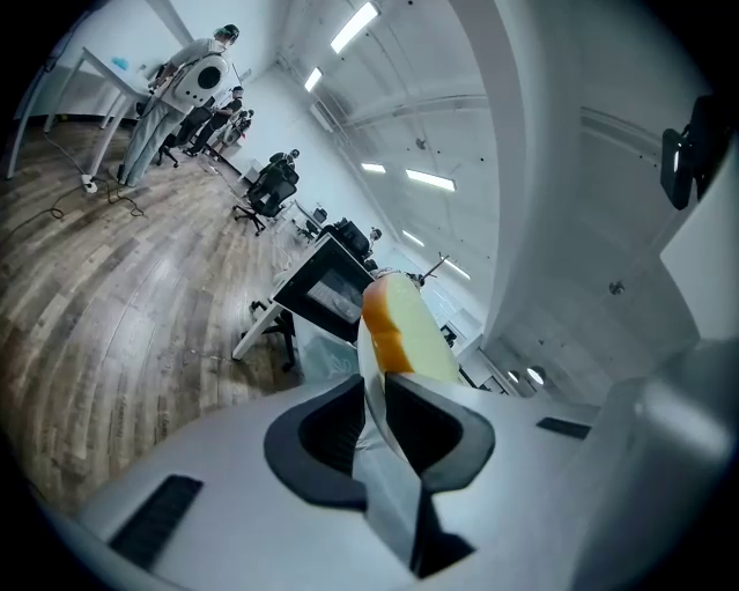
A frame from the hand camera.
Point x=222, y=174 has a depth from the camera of 261 centimeters.
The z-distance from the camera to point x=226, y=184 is 255 centimeters.
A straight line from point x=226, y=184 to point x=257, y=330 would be 367 centimeters long.
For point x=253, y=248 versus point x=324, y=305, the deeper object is point x=253, y=248.
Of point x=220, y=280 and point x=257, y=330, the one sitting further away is point x=220, y=280.
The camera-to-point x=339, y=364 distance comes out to 52 centimeters.
